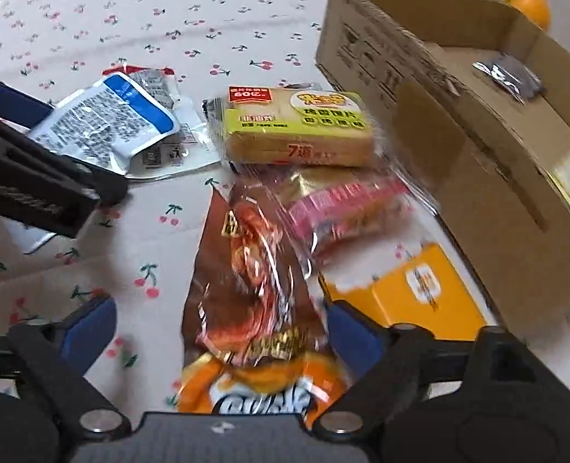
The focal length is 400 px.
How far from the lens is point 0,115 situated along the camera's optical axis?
188mm

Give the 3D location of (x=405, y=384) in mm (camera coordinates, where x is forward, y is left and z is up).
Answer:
(73, -24, -29)

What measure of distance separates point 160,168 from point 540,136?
0.313 metres

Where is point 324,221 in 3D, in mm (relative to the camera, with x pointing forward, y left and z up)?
(186, -18, 4)

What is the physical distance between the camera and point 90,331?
0.101m

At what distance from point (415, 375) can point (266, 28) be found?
32.7 centimetres

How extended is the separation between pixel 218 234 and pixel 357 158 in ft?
0.260

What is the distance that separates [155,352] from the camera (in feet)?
0.542

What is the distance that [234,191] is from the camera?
0.608ft

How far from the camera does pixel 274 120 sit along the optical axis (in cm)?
19.3

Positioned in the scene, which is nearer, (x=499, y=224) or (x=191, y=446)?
(x=191, y=446)

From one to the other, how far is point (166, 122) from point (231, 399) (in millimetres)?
144

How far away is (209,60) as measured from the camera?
0.287 m

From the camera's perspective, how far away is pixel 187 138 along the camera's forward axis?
9.25 inches

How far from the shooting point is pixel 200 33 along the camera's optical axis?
12.07 inches

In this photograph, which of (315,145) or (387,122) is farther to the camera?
(387,122)

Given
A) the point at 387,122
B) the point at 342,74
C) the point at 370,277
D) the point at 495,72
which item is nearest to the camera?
the point at 370,277

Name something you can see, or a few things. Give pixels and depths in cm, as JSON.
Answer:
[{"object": "orange-brown snack bag", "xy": [253, 304], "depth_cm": 16.4}]
